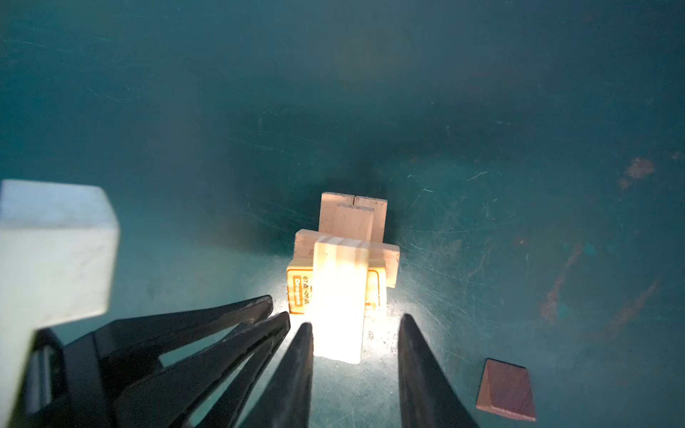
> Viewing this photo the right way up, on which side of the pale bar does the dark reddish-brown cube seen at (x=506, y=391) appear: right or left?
right
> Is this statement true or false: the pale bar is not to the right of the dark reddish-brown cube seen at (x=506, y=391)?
true
